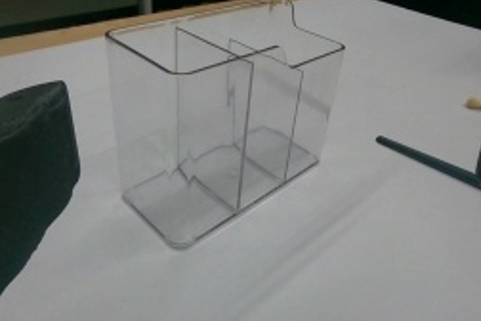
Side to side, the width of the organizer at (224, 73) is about 12.8 centimeters.
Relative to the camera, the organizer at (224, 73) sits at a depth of 17.8 centimeters.
